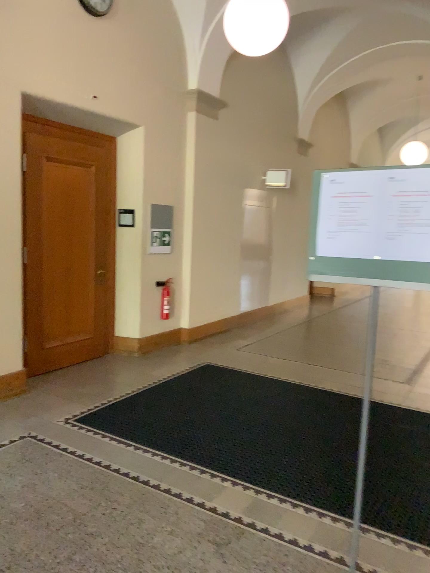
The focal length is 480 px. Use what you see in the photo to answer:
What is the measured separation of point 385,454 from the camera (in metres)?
3.47

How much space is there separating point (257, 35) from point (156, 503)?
10.7 ft

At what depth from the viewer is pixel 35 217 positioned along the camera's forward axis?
4527 millimetres

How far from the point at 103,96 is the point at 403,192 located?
3944 mm

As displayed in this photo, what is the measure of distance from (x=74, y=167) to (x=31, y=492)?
3.28 meters

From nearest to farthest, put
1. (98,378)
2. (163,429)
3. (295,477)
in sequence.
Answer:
(295,477) < (163,429) < (98,378)

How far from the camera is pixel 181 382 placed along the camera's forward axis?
189 inches

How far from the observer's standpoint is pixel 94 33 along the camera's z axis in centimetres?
462

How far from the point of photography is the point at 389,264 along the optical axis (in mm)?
1582

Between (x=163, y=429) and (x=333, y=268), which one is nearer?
(x=333, y=268)

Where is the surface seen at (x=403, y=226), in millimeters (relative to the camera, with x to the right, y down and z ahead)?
(611, -175, 1548)

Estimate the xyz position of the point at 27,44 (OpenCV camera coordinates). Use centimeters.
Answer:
(-157, -198, 401)

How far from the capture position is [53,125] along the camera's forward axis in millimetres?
4676

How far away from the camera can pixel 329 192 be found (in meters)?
1.68

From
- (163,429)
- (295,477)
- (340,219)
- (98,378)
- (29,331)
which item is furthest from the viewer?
(98,378)

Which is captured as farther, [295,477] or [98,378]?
[98,378]

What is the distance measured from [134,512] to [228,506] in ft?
1.75

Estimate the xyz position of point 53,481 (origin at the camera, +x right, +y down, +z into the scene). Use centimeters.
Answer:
(-98, 123, 292)

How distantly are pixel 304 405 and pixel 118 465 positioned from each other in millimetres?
1880

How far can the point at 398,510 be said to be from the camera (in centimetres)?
278

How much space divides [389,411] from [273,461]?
1.58m

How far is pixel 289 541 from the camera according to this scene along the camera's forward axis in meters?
2.47

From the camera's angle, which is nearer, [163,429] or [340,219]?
[340,219]
